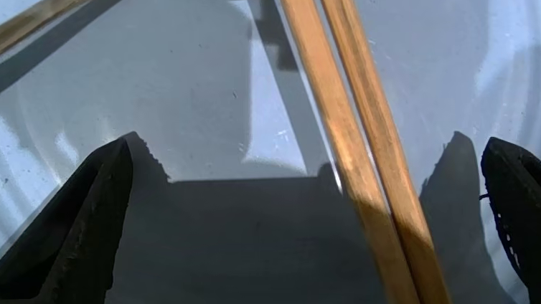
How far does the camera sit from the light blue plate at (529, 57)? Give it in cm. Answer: 13.6cm
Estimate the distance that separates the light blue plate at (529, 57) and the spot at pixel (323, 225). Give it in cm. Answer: 7.7cm
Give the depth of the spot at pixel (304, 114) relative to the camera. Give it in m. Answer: 0.133m
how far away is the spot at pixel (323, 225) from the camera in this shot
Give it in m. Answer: 0.132m
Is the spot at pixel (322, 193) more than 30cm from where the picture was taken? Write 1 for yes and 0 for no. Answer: 0
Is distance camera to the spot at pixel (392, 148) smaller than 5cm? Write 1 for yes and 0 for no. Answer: 0
